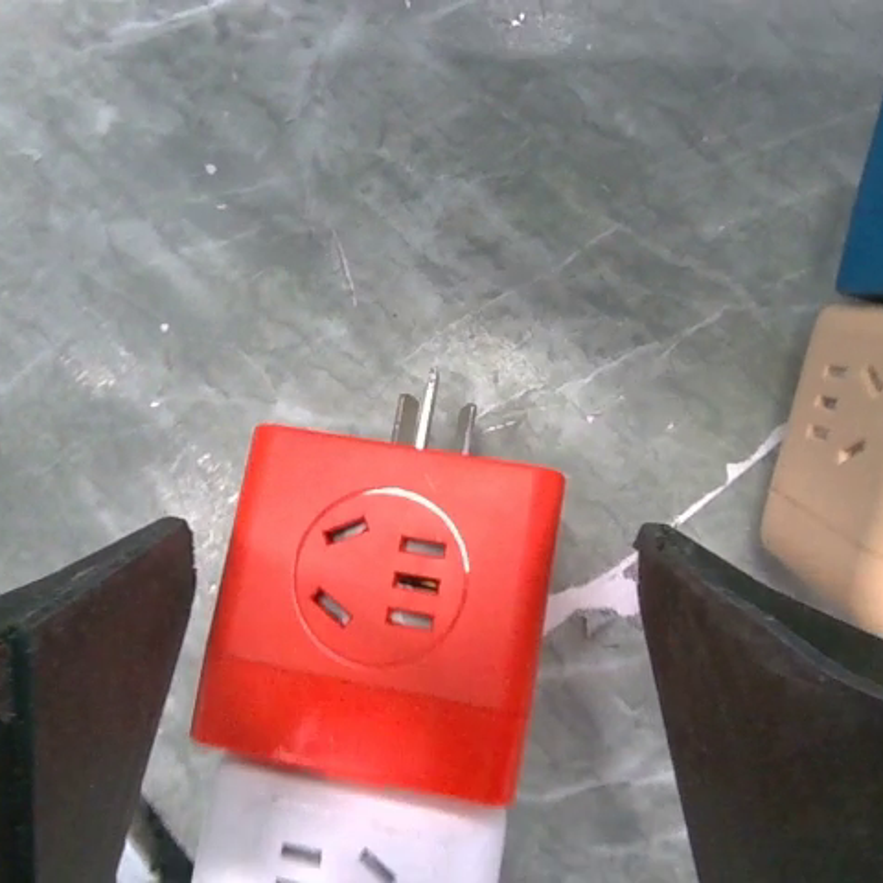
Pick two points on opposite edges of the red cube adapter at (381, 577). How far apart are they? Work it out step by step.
Real size ≈ 5.7 cm
Opposite edges: (230, 548), (544, 609)
Size in pixels = √((544 - 230)² + (609 - 548)²) = 320 px
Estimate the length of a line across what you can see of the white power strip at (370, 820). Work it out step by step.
Real size ≈ 5.5 cm
Opposite edges: (205, 820), (504, 820)
Size in pixels = 504 - 205 = 299 px
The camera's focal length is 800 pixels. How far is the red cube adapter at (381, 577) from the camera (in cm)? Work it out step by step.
Distance from the camera = focal length · real size / size in pixels = 800 · 5.7 / 320 = 14.2 cm
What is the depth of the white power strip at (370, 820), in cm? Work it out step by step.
Distance from the camera = focal length · real size / size in pixels = 800 · 5.5 / 299 = 14.7 cm
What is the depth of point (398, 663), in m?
0.14
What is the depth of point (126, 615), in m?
0.12
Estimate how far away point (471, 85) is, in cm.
20.8
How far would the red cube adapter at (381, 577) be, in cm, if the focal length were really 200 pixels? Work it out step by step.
Distance from the camera = focal length · real size / size in pixels = 200 · 5.7 / 320 = 3.6 cm
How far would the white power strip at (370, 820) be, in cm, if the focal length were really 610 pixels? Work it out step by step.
Distance from the camera = focal length · real size / size in pixels = 610 · 5.5 / 299 = 11.2 cm
